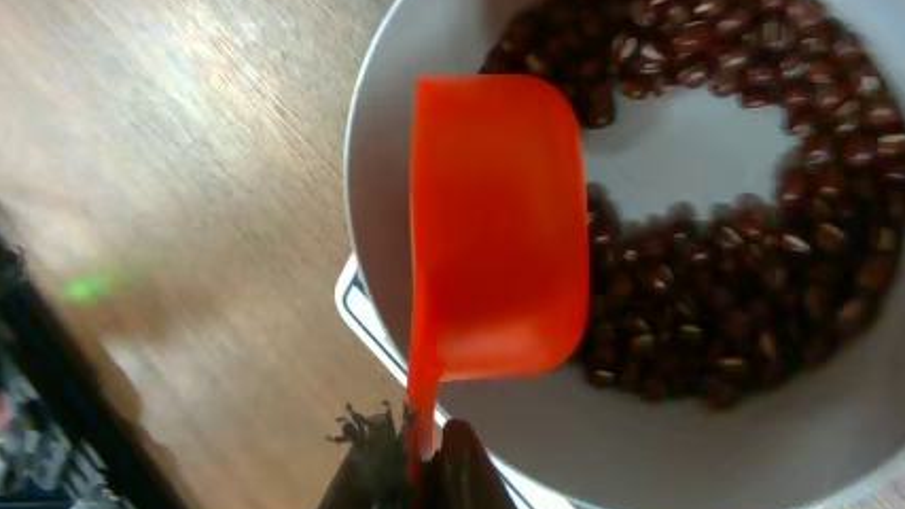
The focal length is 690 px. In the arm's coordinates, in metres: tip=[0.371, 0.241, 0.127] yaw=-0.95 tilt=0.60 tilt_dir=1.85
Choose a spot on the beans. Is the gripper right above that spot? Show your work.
Beans: at (819, 98)
Spot straight below the gripper: (626, 277)
Offset right in the picture ≈ 0.036 m
Offset up in the picture ≈ 0.045 m
Picture right, in the arm's axes = (cos(yaw), sin(yaw)) = (cos(-0.95), sin(-0.95)) = (0.582, -0.813)
Picture up, in the arm's axes = (-sin(yaw), cos(yaw)) = (0.813, 0.582)
Move = offset right × picture right + offset up × picture up = 0.036 × (0.582, -0.813) + 0.045 × (0.813, 0.582) = (0.058, -0.003) m
Goal = tip + move = (0.371, 0.241) + (0.058, -0.003) = (0.429, 0.238) m
Distance to move = √(0.058² + (-0.003)²) = 0.058 m
Lined up (within 0.02 m)? 0.058 ≥ 0.02, so no
